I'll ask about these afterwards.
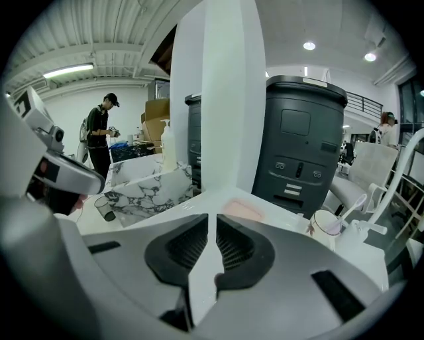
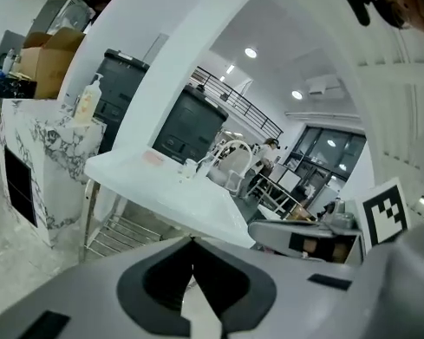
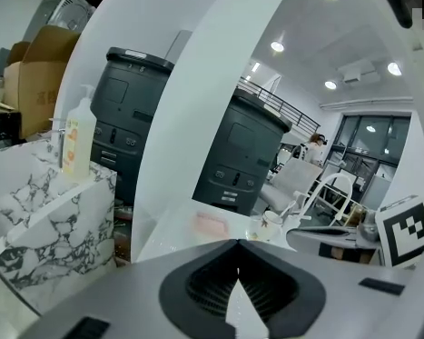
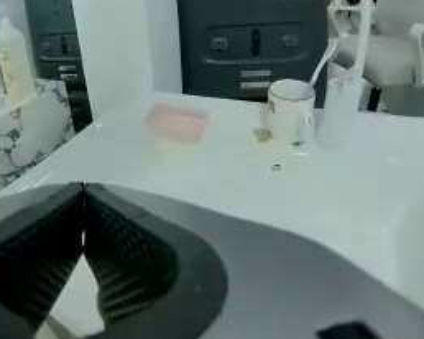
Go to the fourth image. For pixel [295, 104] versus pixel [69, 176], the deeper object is pixel [295, 104].
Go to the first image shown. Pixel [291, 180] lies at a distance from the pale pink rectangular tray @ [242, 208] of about 41.3 cm.
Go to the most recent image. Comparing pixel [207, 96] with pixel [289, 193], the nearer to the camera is pixel [289, 193].
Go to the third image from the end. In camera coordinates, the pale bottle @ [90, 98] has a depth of 49.0 cm.
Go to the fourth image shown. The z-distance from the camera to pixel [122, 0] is 43.8 cm.
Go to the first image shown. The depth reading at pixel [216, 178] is 45.0 cm.
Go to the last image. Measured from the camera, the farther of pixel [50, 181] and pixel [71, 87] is pixel [71, 87].
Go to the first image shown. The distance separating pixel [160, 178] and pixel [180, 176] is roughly 12.0 cm.
